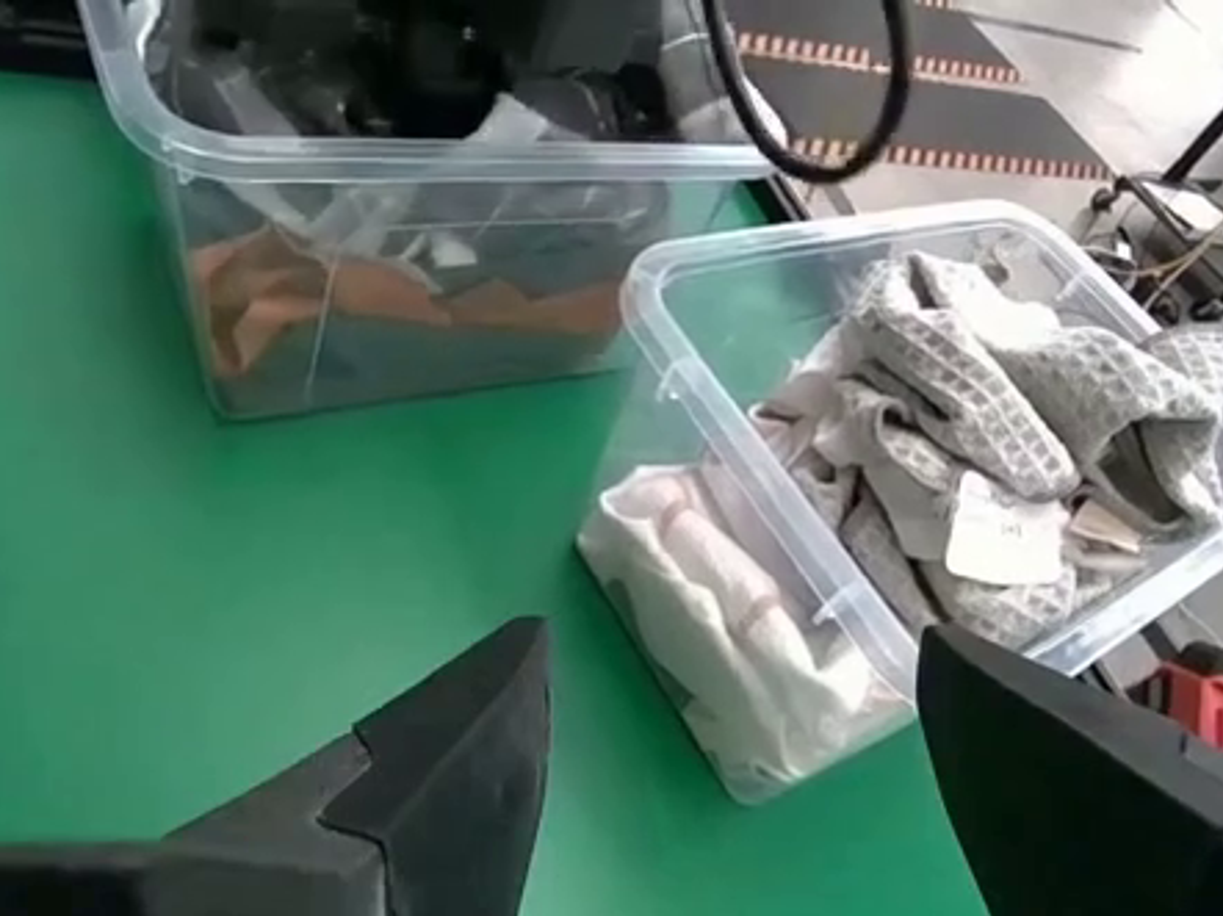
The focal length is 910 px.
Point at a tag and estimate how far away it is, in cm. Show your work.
Position in the image: (1008, 541)
Edge pixels: (999, 585), (1018, 499)
Span in pixels = sqrt((1018 - 999)^2 + (585 - 499)^2) = 88 px
Actual span ≈ 2.4 cm
Distance = focal length * actual span / span in pixels = 910 * 2.4 / 88 = 24.8 cm
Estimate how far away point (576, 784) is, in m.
0.30
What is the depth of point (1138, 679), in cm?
169.0
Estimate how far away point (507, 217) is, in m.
0.30
